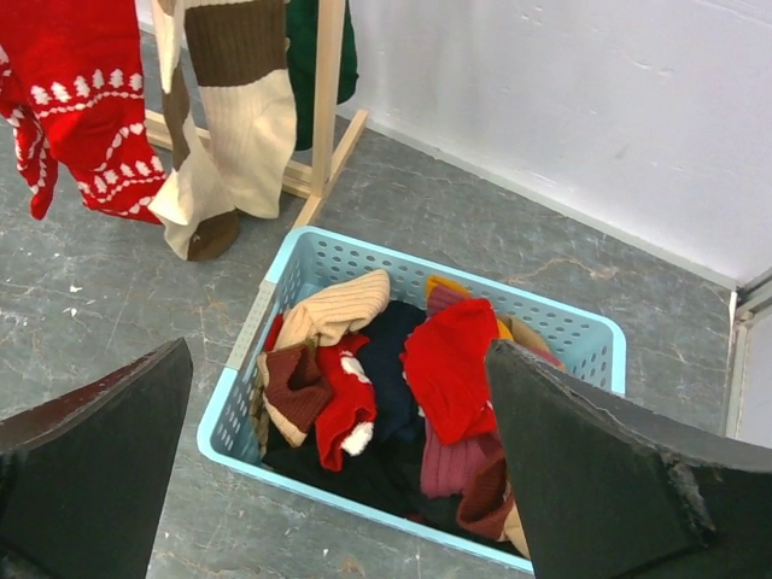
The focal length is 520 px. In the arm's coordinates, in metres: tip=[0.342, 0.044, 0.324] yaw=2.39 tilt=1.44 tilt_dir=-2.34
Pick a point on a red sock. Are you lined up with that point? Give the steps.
Red sock: at (70, 41)
Spot straight below the gripper: (305, 497)
Error right in the image ≈ -0.156 m
Error up in the image ≈ 0.224 m
Image right, in the arm's axes = (cos(yaw), sin(yaw)) = (cos(2.39), sin(2.39)) = (-0.731, 0.683)
Image up, in the arm's axes = (-sin(yaw), cos(yaw)) = (-0.683, -0.731)
Move = error right × image right + error up × image up = -0.156 × (-0.731, 0.683) + 0.224 × (-0.683, -0.731) = (-0.039, -0.270) m
New position = tip + move = (0.342, 0.044) + (-0.039, -0.270) = (0.303, -0.226) m
Distance to move = √((-0.039)² + (-0.270)²) = 0.273 m
Lined up (within 0.02 m)? 0.273 ≥ 0.02, so no
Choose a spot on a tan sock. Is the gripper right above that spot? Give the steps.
Tan sock: at (234, 27)
Spot straight below the gripper: (305, 497)
Error right in the image ≈ -0.066 m
Error up in the image ≈ 0.275 m
Image right, in the arm's axes = (cos(yaw), sin(yaw)) = (cos(2.39), sin(2.39)) = (-0.731, 0.683)
Image up, in the arm's axes = (-sin(yaw), cos(yaw)) = (-0.683, -0.731)
Move = error right × image right + error up × image up = -0.066 × (-0.731, 0.683) + 0.275 × (-0.683, -0.731) = (-0.140, -0.246) m
New position = tip + move = (0.342, 0.044) + (-0.140, -0.246) = (0.202, -0.202) m
Distance to move = √((-0.140)² + (-0.246)²) = 0.283 m
Lined up (within 0.02 m)? 0.283 ≥ 0.02, so no
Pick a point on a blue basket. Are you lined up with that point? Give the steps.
Blue basket: at (322, 258)
Spot straight below the gripper: (305, 497)
Error right in the image ≈ 0.009 m
Error up in the image ≈ 0.211 m
Image right, in the arm's axes = (cos(yaw), sin(yaw)) = (cos(2.39), sin(2.39)) = (-0.731, 0.683)
Image up, in the arm's axes = (-sin(yaw), cos(yaw)) = (-0.683, -0.731)
Move = error right × image right + error up × image up = 0.009 × (-0.731, 0.683) + 0.211 × (-0.683, -0.731) = (-0.151, -0.148) m
New position = tip + move = (0.342, 0.044) + (-0.151, -0.148) = (0.191, -0.104) m
Distance to move = √((-0.151)² + (-0.148)²) = 0.211 m
Lined up (within 0.02 m)? 0.211 ≥ 0.02, so no
